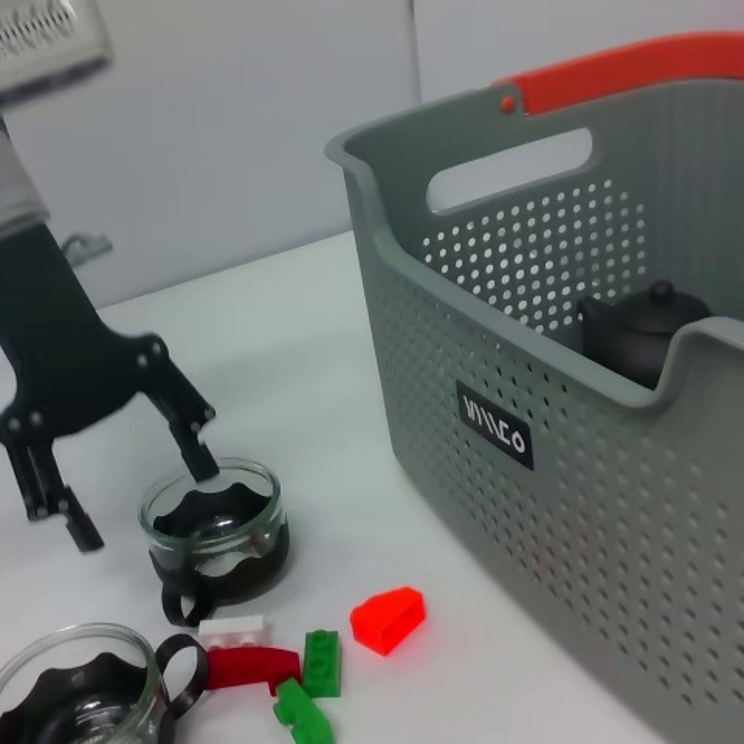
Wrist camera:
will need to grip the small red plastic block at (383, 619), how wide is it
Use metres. 0.024
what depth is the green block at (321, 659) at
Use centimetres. 43.8
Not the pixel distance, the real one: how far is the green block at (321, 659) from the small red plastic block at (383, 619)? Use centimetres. 3.6
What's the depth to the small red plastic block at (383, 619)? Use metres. 0.449
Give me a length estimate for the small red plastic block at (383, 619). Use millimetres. 36
